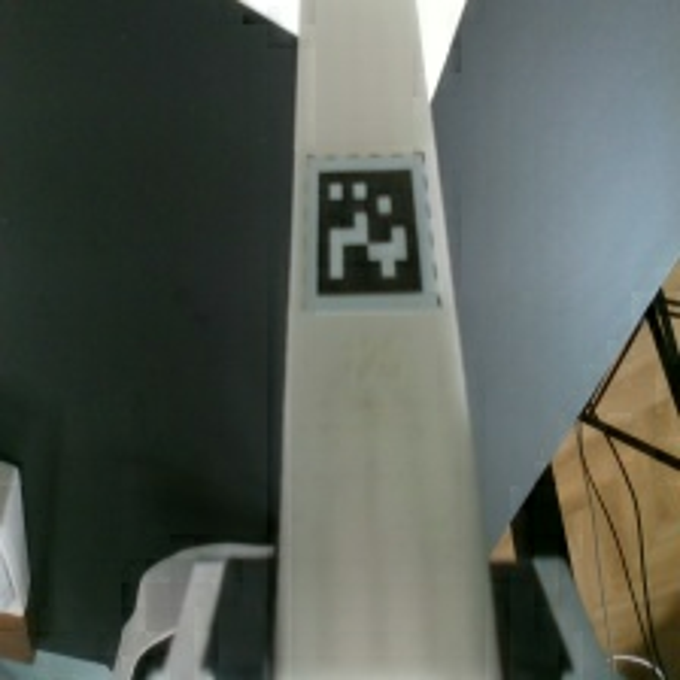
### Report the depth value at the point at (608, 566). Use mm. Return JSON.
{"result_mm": 1777}

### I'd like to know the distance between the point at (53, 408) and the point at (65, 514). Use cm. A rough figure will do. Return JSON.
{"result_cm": 8}

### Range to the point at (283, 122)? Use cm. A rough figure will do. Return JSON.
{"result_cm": 23}

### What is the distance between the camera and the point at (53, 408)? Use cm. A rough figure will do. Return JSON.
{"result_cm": 32}

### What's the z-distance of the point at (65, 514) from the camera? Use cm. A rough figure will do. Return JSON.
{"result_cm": 38}

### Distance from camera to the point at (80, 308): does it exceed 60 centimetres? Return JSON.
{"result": false}

